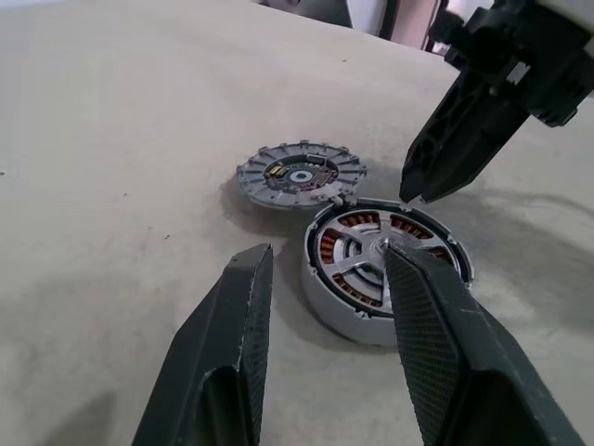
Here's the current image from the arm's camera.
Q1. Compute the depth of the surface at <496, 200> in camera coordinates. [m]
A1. Looks like 0.296 meters.

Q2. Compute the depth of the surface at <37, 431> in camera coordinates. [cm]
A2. Close to 14.8 centimeters.

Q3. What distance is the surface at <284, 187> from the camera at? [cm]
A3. About 24.2 centimeters.

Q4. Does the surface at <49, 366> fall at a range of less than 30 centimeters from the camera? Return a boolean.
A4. True

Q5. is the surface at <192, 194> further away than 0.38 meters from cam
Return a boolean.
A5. False

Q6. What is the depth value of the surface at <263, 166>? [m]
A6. About 0.258 meters from the camera.

